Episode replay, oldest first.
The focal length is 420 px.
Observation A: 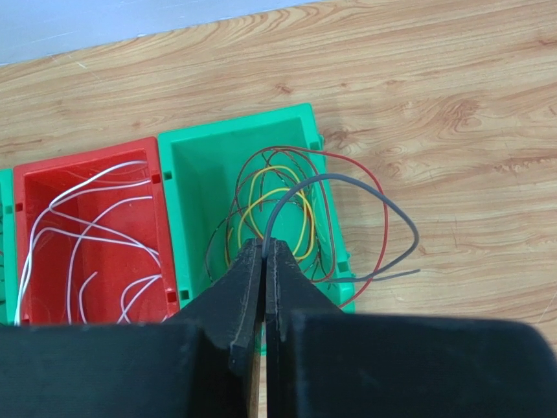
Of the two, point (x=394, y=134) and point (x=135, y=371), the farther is point (x=394, y=134).
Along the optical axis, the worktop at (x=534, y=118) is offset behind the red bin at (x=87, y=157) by 0.058 m.
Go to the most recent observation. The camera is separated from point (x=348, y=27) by 0.409 m.
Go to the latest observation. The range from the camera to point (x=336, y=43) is 0.406 m.
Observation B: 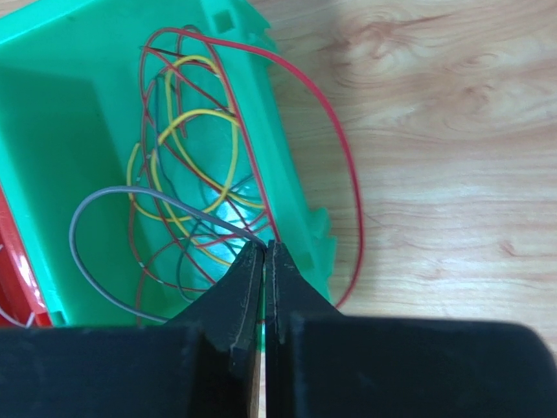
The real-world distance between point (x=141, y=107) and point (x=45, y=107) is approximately 0.053 m.
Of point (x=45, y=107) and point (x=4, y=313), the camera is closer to point (x=45, y=107).
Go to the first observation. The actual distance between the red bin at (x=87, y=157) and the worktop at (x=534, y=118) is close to 0.385 m.
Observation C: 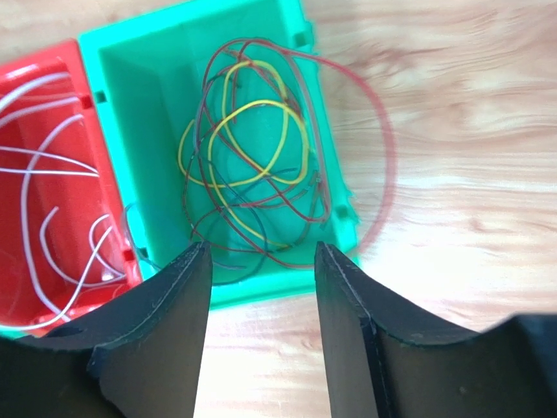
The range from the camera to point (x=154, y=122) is 0.270 m.
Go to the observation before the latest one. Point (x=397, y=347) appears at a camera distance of 0.033 m.
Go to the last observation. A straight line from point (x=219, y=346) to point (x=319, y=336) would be 0.077 m long.
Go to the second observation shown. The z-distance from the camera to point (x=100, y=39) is 0.185 m.
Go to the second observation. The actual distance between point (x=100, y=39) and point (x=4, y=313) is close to 0.196 m.
